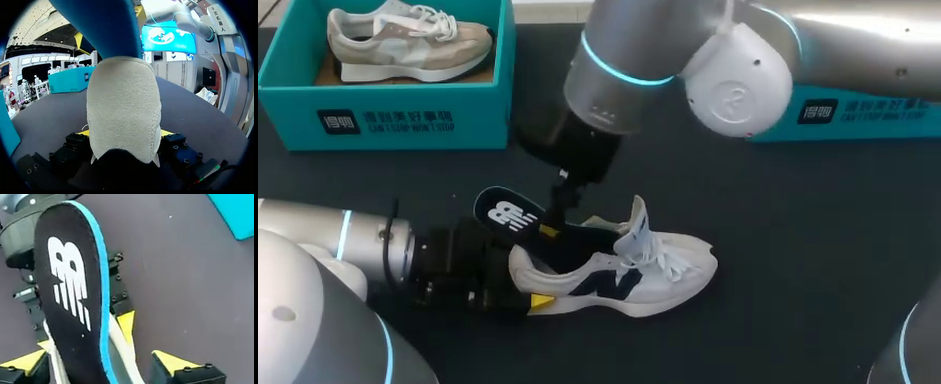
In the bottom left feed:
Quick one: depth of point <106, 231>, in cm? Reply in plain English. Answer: Relative to the camera, point <106, 231> sits at a depth of 29.9 cm.
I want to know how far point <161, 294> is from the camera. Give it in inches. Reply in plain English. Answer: The depth of point <161, 294> is 10.6 in.
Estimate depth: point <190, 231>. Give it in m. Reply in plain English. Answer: Point <190, 231> sits 0.297 m from the camera.
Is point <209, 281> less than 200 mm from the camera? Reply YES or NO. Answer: NO.
